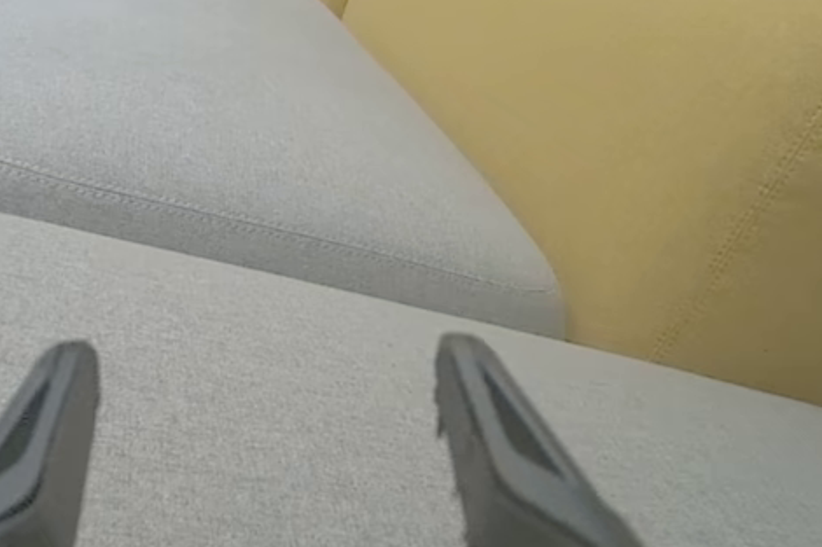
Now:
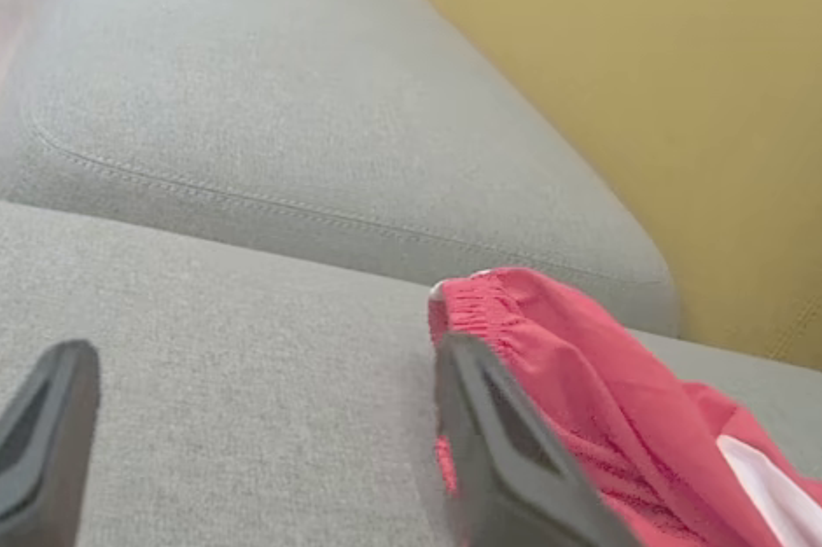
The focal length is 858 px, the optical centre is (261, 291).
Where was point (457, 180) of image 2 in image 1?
[357, 191]
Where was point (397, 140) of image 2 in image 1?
[302, 152]
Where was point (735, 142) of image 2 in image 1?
[618, 161]
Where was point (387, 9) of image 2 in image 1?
[303, 31]
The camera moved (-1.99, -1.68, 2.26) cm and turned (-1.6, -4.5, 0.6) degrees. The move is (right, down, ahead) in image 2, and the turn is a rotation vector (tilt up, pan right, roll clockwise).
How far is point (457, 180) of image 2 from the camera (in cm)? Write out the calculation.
Match in image 1: (357, 191)
Lens distortion: small
With the camera's turn undone = (357, 191) rotated by (1.6, 4.5, -0.6) degrees = (425, 164)
Shift in x = 425 - 457 = -32 px
Pixels from centre = 425 - 261 = 164 px
Depth = (focal length * move right - pixels from centre * move ahead) / shift = (858 * (-1.99) - 164 * 2.26) / (-32) = (-1707.42 - 370.64) / (-32) = -2078.06 / (-32) = 64.9 cm
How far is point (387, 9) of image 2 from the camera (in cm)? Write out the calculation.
Match in image 1: (303, 31)
Lens distortion: small
With the camera's turn undone = (303, 31) rotated by (1.6, 4.5, -0.6) degrees = (369, 2)
Shift in x = 369 - 387 = -18 px
Pixels from centre = 369 - 261 = 108 px
Depth = (focal length * move right - pixels from centre * move ahead) / shift = (858 * (-1.99) - 108 * 2.26) / (-18) = (-1707.42 - 244.08) / (-18) = -1951.5 / (-18) = 108.4 cm
